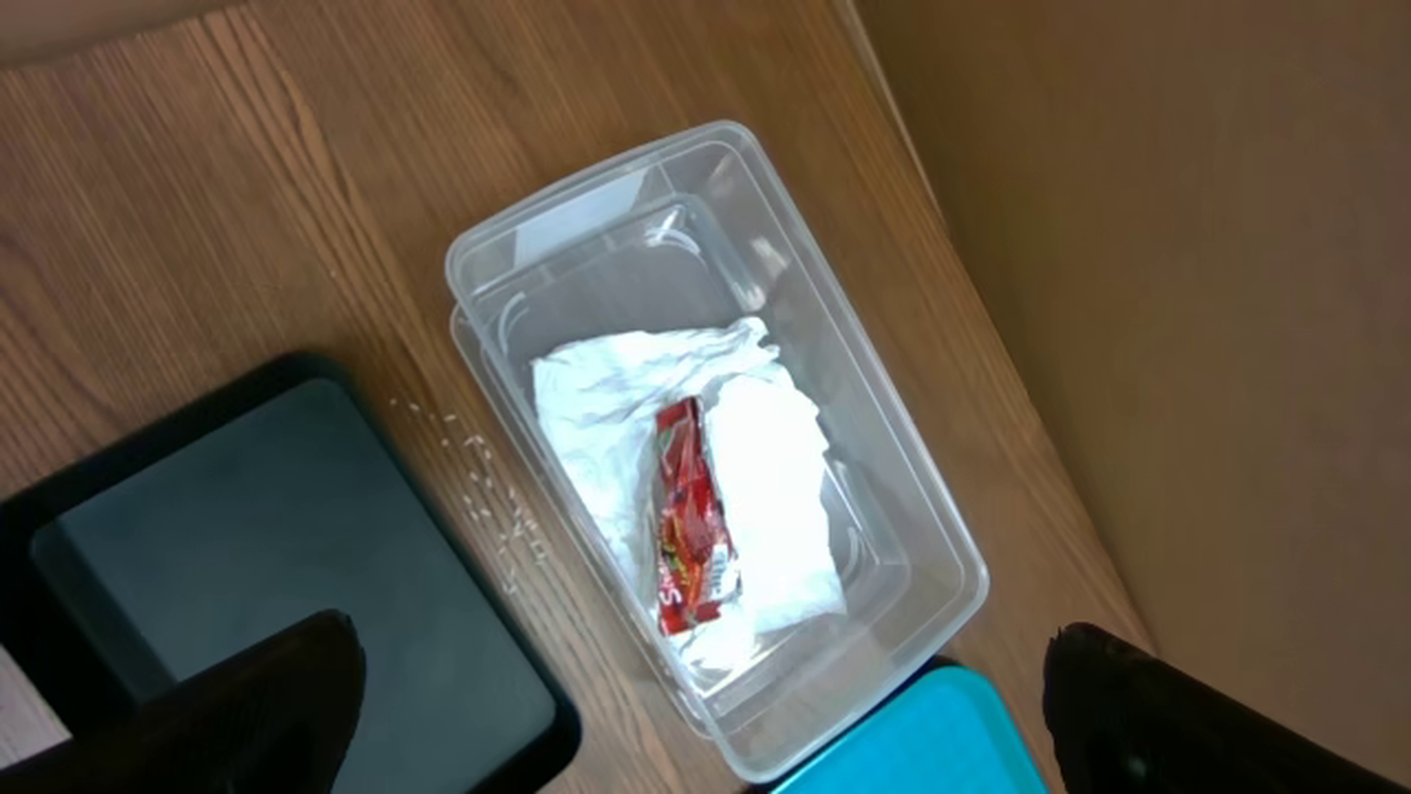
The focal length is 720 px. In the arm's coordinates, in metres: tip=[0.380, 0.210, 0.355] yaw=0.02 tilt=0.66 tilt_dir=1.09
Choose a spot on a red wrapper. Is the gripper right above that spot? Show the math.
Red wrapper: pixel (697, 570)
Where the gripper would land: (497, 518)
Error right in the picture ≈ 0.106 m
Error up in the picture ≈ -0.027 m
Picture right, in the arm's axes = (cos(yaw), sin(yaw)) = (cos(0.02), sin(0.02)) = (1.000, 0.020)
Picture up, in the arm's axes = (-sin(yaw), cos(yaw)) = (-0.020, 1.000)
Move = error right × picture right + error up × picture up = 0.106 × (1.000, 0.020) + (-0.027) × (-0.020, 1.000) = (0.107, -0.025) m
Target = tip + move = (0.380, 0.210) + (0.107, -0.025) = (0.487, 0.185) m
Distance to move = √(0.107² + (-0.025)²) = 0.110 m
Lined up (within 0.02 m)? 0.110 ≥ 0.02, so no
